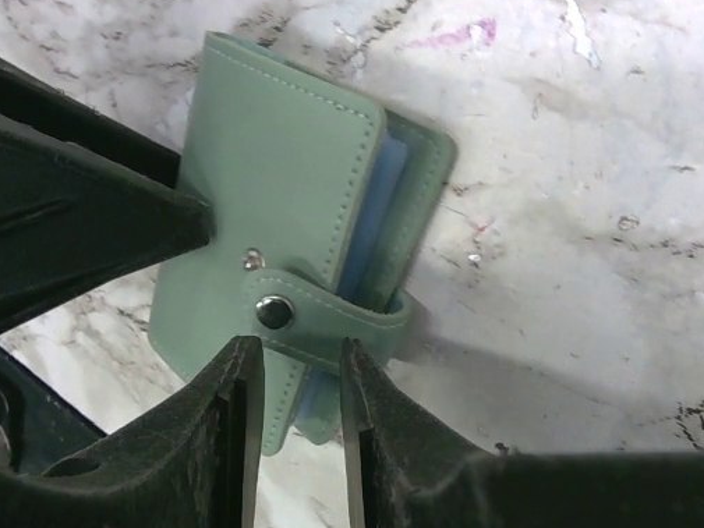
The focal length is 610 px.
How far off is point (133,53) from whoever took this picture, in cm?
21.3 cm
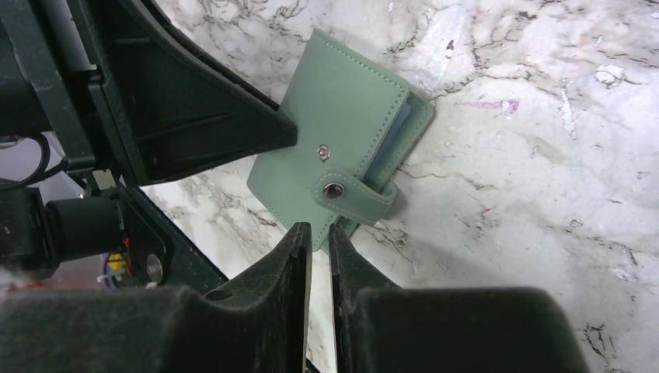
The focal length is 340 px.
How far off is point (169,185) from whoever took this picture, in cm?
31.5 cm
